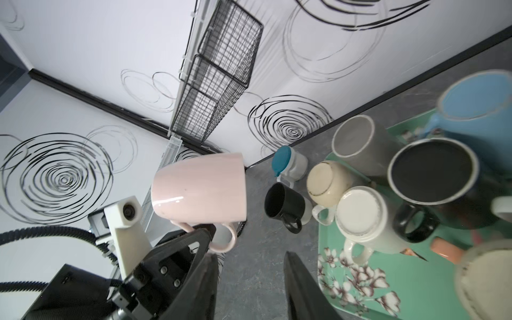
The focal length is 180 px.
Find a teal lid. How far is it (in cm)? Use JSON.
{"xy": [283, 154], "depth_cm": 54.3}
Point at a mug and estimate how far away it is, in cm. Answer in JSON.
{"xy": [287, 207], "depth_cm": 42.3}
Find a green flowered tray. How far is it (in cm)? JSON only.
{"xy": [402, 287], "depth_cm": 26.2}
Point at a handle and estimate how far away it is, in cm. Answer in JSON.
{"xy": [408, 209], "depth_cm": 22.1}
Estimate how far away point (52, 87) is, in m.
0.713
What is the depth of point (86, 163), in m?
0.710
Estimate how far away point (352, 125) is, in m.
0.307
